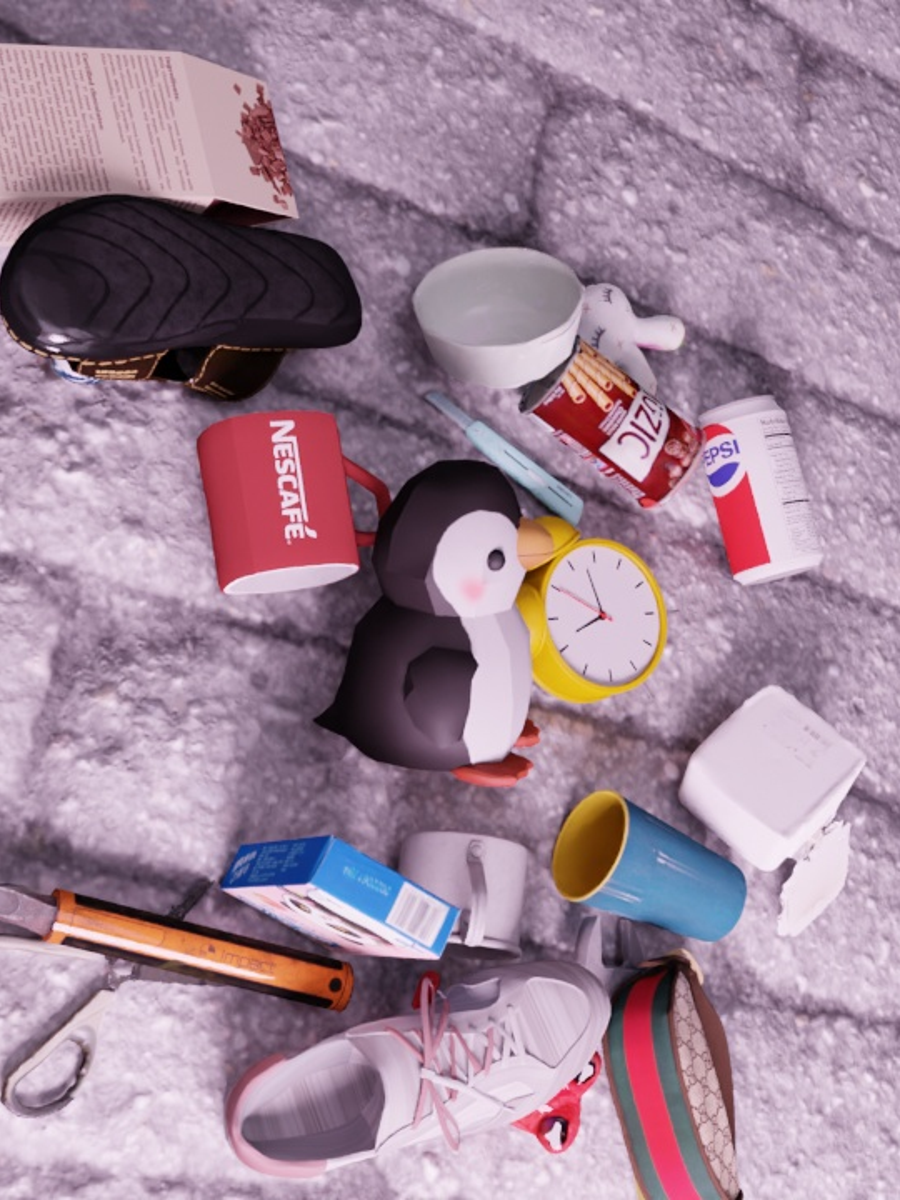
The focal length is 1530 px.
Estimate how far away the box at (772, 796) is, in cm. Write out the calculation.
Endpoints: (700, 744), (840, 893)
True size ≈ 15.0 cm
Size in pixels = √((840 − 700)² + (893 − 744)²) = 204 px
Distance from the camera = focal length × true size / size in pixels = 1530 × 15.0 / 204 = 112.5 cm
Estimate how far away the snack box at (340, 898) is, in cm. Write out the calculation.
Endpoints: (239, 846), (443, 952)
True size ≈ 13.1 cm
Size in pixels = √((443 − 239)² + (952 − 846)²) = 230 px
Distance from the camera = focal length × true size / size in pixels = 1530 × 13.1 / 230 = 87.1 cm
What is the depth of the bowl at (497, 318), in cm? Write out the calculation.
Endpoints: (411, 301), (583, 301)
True size ≈ 11.9 cm
Size in pixels = 583 − 411 = 172 px
Distance from the camera = focal length × true size / size in pixels = 1530 × 11.9 / 172 = 105.9 cm
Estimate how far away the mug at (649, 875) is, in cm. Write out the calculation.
Endpoints: (556, 837), (745, 904)
True size ≈ 13.7 cm
Size in pixels = √((745 − 556)² + (904 − 837)²) = 201 px
Distance from the camera = focal length × true size / size in pixels = 1530 × 13.7 / 201 = 104.3 cm
